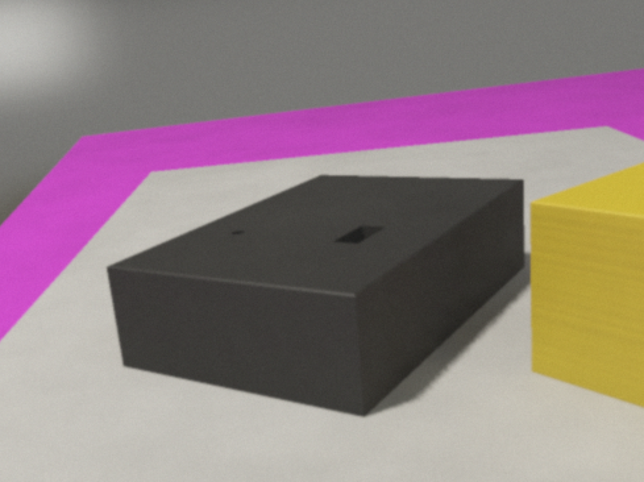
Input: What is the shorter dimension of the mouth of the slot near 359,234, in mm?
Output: 9
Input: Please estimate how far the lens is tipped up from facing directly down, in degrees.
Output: 74
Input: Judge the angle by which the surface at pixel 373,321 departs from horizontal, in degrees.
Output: 90
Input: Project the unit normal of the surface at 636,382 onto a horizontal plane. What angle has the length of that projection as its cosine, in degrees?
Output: 0
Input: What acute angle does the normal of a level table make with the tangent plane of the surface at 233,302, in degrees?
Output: 0
